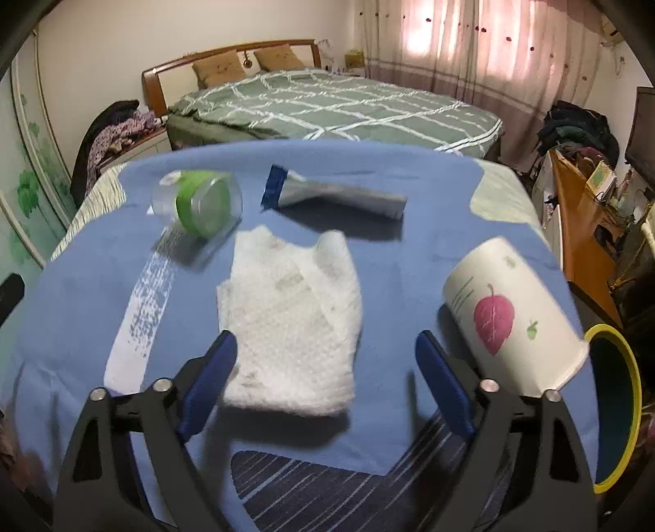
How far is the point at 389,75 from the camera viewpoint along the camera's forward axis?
236.0 cm

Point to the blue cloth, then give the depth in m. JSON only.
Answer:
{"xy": [409, 254], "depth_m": 0.178}

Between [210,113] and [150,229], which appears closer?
[150,229]

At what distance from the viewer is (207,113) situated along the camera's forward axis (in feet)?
4.013

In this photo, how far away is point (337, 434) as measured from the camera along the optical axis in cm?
10.6

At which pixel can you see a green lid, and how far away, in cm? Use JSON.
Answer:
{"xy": [200, 205], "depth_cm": 16.6}

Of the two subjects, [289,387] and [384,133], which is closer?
[289,387]

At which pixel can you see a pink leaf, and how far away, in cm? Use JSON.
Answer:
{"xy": [511, 311], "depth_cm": 9.0}

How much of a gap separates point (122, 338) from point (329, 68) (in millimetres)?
3490

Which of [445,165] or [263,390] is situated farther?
[445,165]

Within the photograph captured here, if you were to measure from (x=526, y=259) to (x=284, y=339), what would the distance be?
0.702 ft

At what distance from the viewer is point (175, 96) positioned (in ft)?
4.874

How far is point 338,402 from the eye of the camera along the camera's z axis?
9.8cm

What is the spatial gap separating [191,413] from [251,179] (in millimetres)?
234

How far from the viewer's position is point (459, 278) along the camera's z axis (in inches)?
4.83

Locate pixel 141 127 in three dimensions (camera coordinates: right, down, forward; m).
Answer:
(-1.343, -1.031, 1.256)

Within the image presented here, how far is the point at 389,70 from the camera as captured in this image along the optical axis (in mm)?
2311

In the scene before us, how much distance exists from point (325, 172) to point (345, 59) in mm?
3567

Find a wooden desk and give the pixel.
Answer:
[581, 221]

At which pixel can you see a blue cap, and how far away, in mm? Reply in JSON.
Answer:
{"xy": [274, 187], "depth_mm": 214}

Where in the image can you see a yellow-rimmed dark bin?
(618, 405)

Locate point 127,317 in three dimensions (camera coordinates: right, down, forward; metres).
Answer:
(-0.151, 0.038, 0.147)

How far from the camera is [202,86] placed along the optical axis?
5.138 ft
